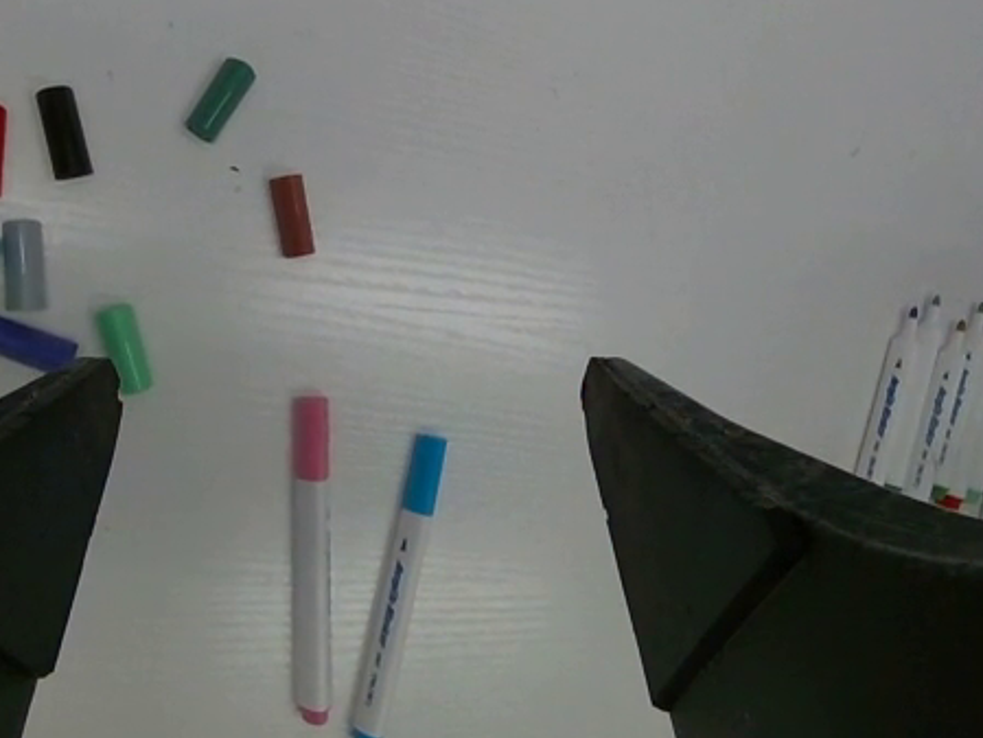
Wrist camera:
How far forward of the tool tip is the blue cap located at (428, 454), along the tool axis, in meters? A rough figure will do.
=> Around 0.08 m forward.
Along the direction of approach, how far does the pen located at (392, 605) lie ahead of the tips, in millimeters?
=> 31 mm more.
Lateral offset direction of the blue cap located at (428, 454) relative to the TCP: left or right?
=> Confirmed: right.
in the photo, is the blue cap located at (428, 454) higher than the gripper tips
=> No.
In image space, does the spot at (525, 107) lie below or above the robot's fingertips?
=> The spot at (525, 107) appears above the robot's fingertips in the 2D image.
